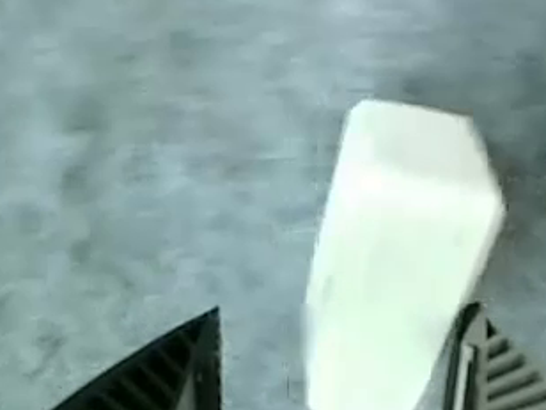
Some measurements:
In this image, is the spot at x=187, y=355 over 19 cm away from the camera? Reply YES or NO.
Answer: NO
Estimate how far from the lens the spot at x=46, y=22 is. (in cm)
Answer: 13.1
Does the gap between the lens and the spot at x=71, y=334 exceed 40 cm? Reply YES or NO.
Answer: NO
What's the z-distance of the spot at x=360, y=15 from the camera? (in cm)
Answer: 13.0
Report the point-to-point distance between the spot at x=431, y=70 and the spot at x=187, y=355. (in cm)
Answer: 6.1
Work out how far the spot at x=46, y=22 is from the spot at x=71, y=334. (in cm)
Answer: 6.1
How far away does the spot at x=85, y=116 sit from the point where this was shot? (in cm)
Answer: 13.7
